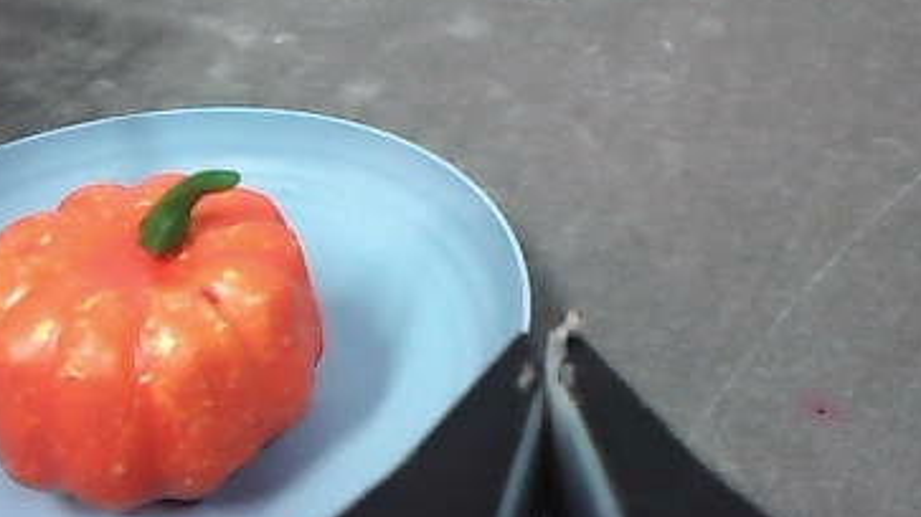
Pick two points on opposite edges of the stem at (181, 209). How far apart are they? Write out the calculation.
Physical span ≈ 2.3 cm
Edge pixels: (145, 249), (217, 170)
Apparent span = √((217 - 145)² + (249 - 170)²) = 107 px
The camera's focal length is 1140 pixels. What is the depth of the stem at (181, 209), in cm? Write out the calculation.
Depth = focal length × physical span / apparent span = 1140 × 2.3 / 107 = 24.5 cm
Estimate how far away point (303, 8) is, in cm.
49.1
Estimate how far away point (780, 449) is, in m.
0.284
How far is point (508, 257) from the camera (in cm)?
31.2
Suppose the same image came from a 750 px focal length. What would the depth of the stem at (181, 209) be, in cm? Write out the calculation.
Depth = focal length × physical span / apparent span = 750 × 2.3 / 107 = 16.1 cm
